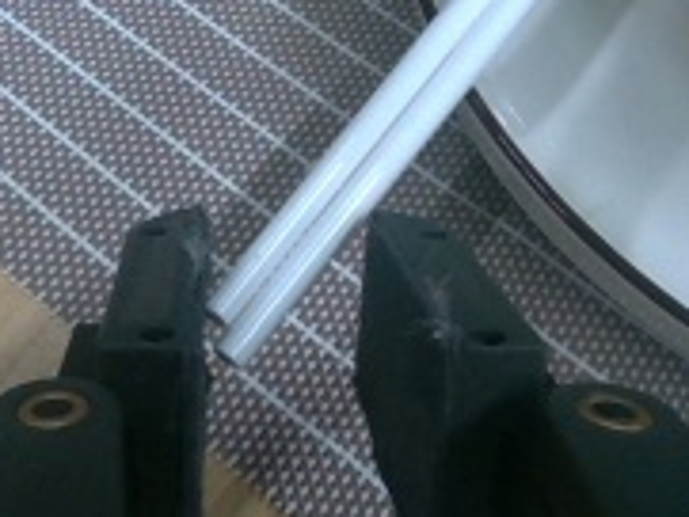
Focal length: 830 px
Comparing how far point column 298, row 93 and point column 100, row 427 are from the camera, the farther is point column 298, row 93.
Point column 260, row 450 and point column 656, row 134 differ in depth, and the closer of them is point column 260, row 450.
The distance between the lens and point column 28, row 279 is 0.132 m.
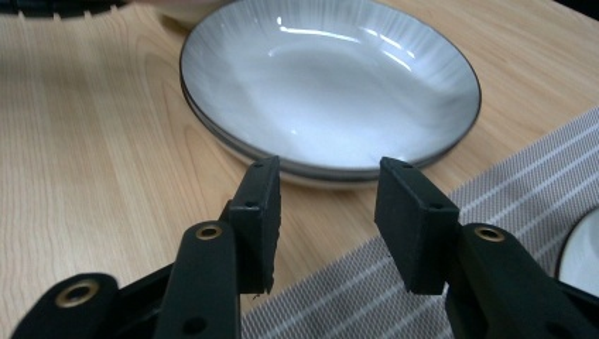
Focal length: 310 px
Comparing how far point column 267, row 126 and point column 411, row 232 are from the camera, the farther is point column 267, row 126.
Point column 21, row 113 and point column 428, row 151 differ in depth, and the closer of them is point column 428, row 151.
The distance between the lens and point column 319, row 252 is 0.151 m.
